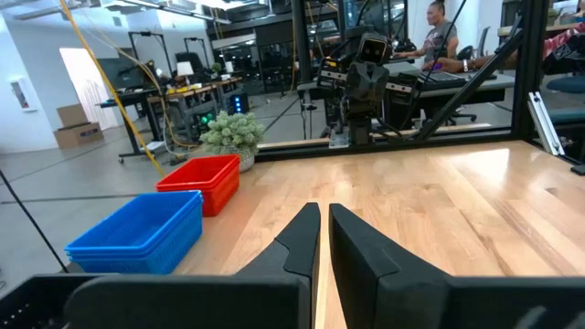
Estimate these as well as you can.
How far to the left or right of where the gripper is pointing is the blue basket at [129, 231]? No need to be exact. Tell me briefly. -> Roughly 0.27 m left for the blue basket at [129, 231].
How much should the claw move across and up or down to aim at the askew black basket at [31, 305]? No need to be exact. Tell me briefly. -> Go 0.28 m left and 0.18 m down.
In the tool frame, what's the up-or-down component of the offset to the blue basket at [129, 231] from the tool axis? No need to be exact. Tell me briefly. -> Should be 0.19 m down.
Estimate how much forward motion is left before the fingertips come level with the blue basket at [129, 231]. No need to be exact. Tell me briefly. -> Approximately 0.29 m.
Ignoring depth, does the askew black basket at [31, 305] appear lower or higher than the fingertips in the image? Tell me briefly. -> In the image, the askew black basket at [31, 305] appears lower than the fingertips.
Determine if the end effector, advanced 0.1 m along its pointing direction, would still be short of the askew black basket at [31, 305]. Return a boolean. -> true
